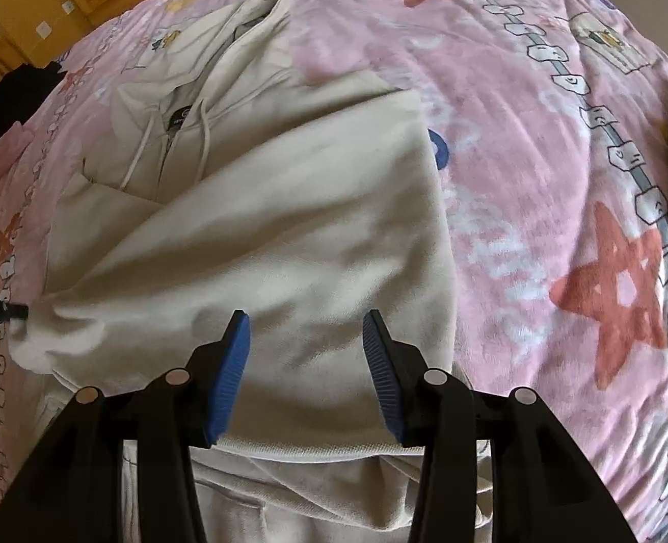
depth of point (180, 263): 9.4 in.
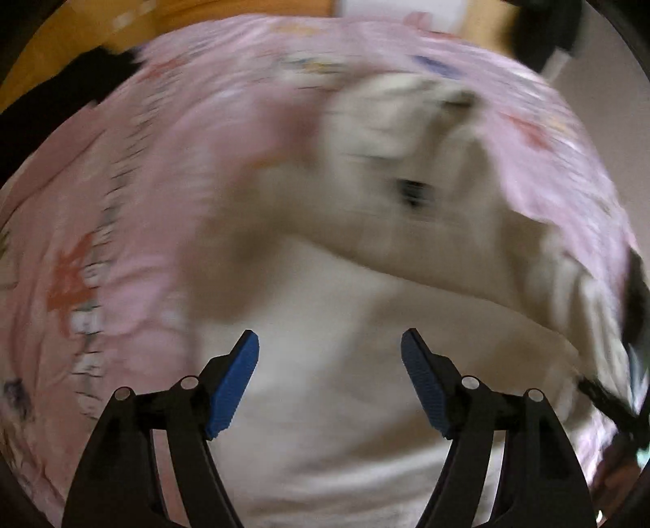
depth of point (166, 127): 11.2 in.
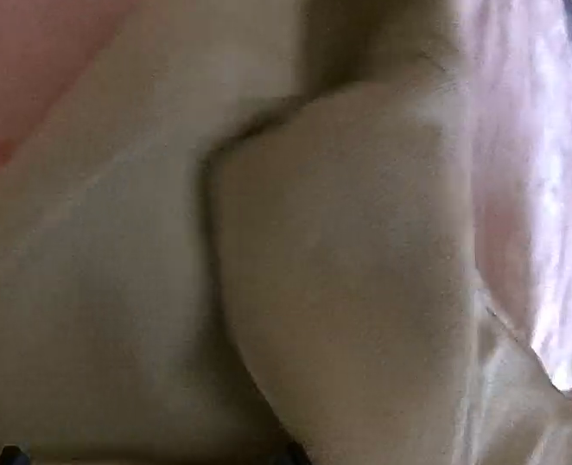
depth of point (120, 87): 5.6 in.
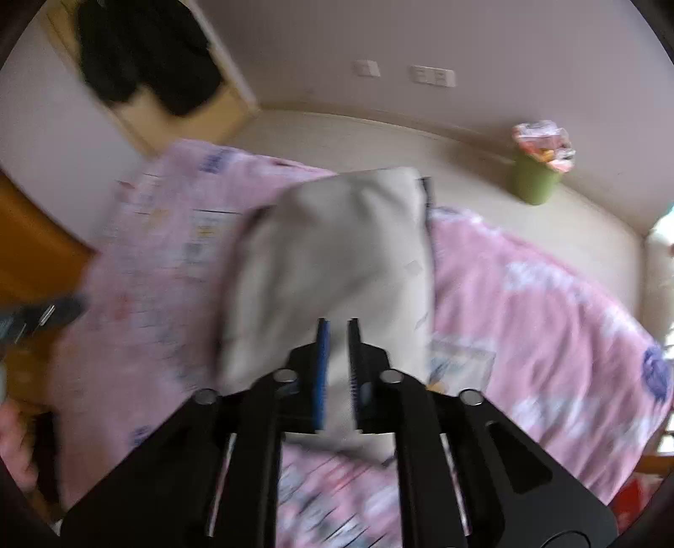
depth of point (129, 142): 48.7 in.
